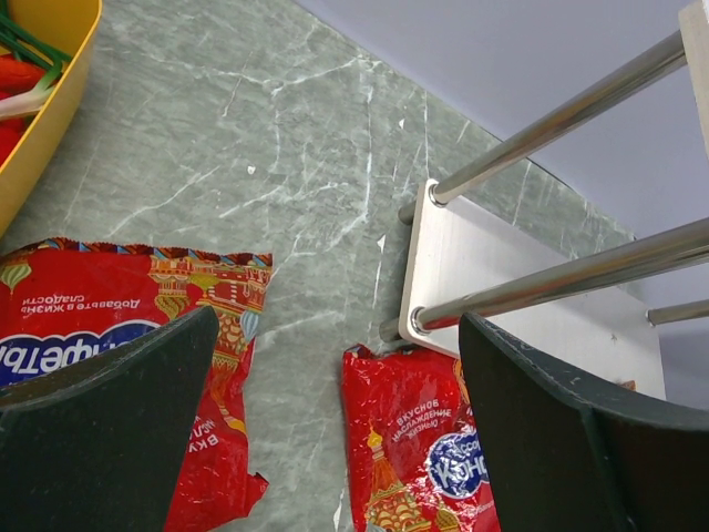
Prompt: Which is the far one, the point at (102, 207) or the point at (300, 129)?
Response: point at (300, 129)

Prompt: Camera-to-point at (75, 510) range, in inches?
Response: 3.0

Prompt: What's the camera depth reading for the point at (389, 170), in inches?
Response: 22.8

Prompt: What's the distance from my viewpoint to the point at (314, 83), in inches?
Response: 21.7

